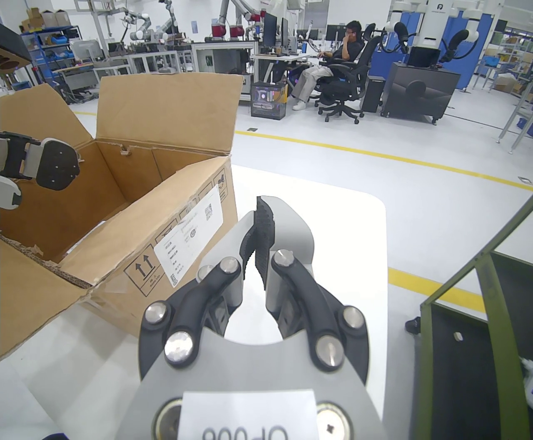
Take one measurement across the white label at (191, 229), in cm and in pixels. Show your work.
True span ~ 12.3 cm
Endpoints: (163, 269), (218, 194)
Span in the image = sqrt((218 - 163)**2 + (269 - 194)**2) = 93 px
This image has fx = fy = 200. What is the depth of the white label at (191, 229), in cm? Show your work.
Depth = focal length * true span / span in the image = 200 * 12.3 / 93 = 26.5 cm
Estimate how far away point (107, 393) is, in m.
0.22
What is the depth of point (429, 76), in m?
2.41
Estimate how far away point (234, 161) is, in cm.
188.7
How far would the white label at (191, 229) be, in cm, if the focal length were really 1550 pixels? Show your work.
Depth = focal length * true span / span in the image = 1550 * 12.3 / 93 = 205.0 cm
